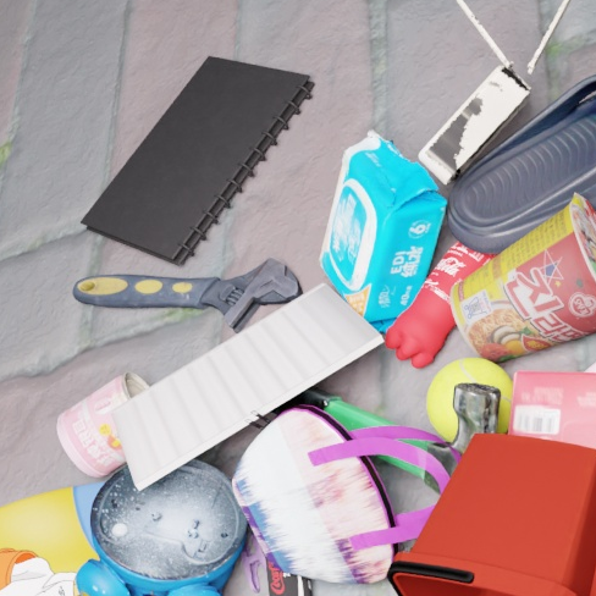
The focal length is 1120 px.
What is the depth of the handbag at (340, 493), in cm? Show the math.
Opposite edges: (231, 483), (447, 483)
Physical span ≈ 14.8 cm
Span in the image = 447 - 231 = 216 px
Distance = focal length · physical span / span in the image = 1120 · 14.8 / 216 = 76.7 cm
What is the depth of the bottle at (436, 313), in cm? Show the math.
Opposite edges: (475, 250), (399, 360)
Physical span ≈ 10.5 cm
Span in the image = √((475 - 399)² + (360 - 250)²) = 134 px
Distance = focal length · physical span / span in the image = 1120 · 10.5 / 134 = 87.8 cm
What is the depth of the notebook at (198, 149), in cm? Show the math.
Opposite edges: (264, 66), (127, 246)
Physical span ≈ 22.9 cm
Span in the image = √((264 - 127)² + (246 - 66)²) = 226 px
Distance = focal length · physical span / span in the image = 1120 · 22.9 / 226 = 113.5 cm
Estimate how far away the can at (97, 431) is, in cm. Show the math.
Opposite edges: (61, 446), (148, 385)
Physical span ≈ 9.3 cm
Span in the image = √((148 - 61)² + (446 - 385)²) = 106 px
Distance = focal length · physical span / span in the image = 1120 · 9.3 / 106 = 98.3 cm
